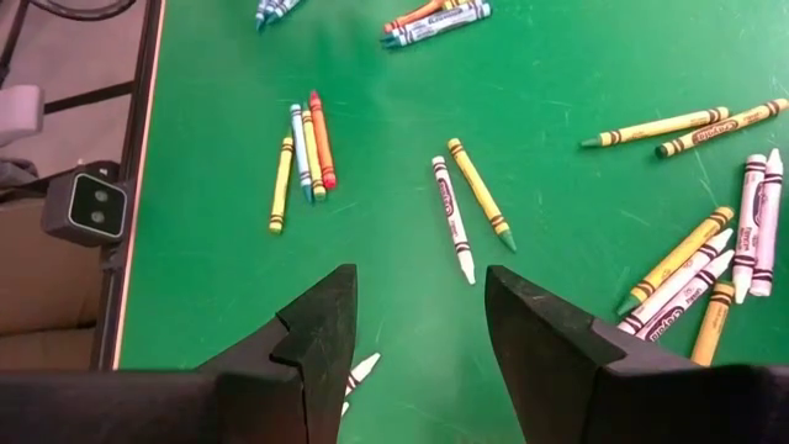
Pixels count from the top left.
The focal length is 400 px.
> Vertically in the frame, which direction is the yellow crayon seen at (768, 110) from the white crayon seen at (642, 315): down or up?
up
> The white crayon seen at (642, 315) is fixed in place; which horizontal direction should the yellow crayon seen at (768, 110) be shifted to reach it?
left
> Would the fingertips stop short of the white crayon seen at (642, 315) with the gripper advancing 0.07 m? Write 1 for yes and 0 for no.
1
